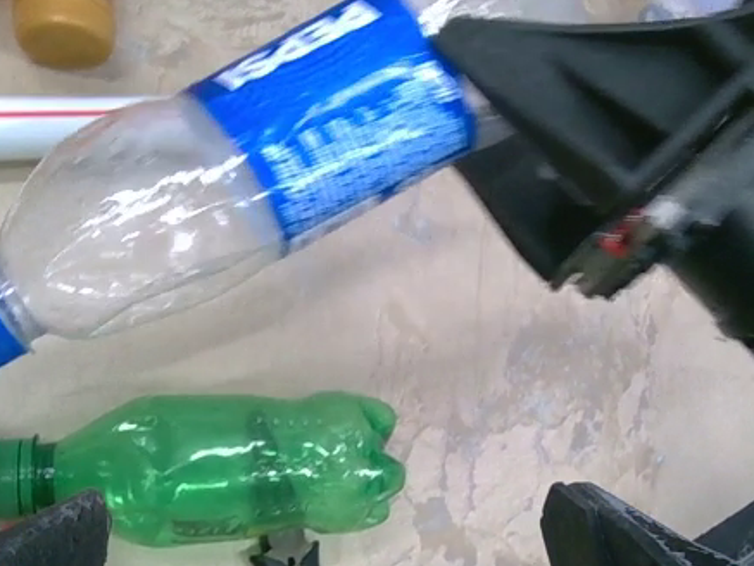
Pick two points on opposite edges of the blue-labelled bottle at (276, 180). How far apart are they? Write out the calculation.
Actual size ≈ 5.5 cm
Edge pixels: (220, 70), (307, 241)
Apparent size = √((307 − 220)² + (241 − 70)²) = 192 px
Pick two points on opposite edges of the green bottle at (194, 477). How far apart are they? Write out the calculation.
Actual size ≈ 5.7 cm
Edge pixels: (193, 395), (196, 541)
Apparent size = √((196 − 193)² + (541 − 395)²) = 146 px
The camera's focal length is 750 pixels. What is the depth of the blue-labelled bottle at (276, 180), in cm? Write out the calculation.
Depth = focal length × actual size ÷ apparent size = 750 × 5.5 ÷ 192 = 21.5 cm
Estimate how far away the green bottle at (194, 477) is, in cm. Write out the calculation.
Depth = focal length × actual size ÷ apparent size = 750 × 5.7 ÷ 146 = 29.3 cm
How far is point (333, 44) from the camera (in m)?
0.22
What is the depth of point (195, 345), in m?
0.35
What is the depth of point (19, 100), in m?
0.30
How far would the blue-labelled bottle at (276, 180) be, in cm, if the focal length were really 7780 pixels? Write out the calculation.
Depth = focal length × actual size ÷ apparent size = 7780 × 5.5 ÷ 192 = 222.9 cm
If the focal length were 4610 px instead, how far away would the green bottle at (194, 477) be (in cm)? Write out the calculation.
Depth = focal length × actual size ÷ apparent size = 4610 × 5.7 ÷ 146 = 180.0 cm
